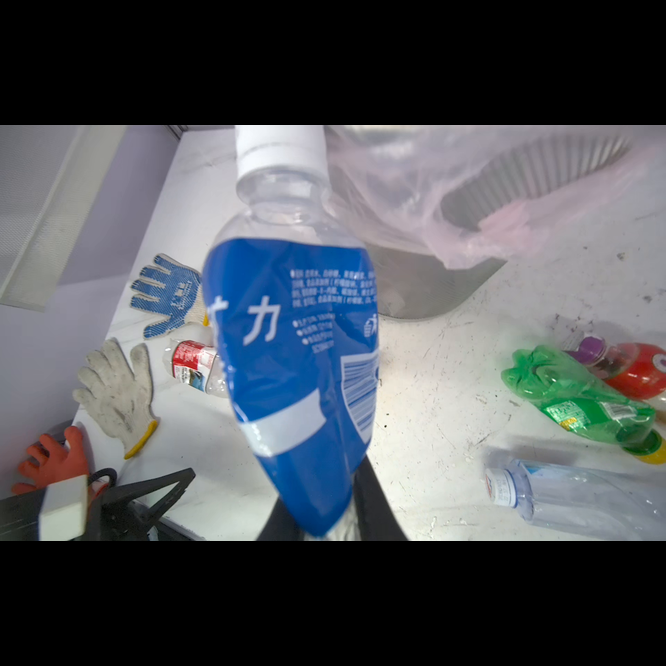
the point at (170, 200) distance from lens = 0.52 metres.
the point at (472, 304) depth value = 0.33 metres.
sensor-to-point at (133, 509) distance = 0.25 metres.
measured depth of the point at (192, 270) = 0.46 metres.
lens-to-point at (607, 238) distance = 0.30 metres.
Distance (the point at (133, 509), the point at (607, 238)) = 0.65 metres.
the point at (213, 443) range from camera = 0.37 metres.
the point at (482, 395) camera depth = 0.30 metres.
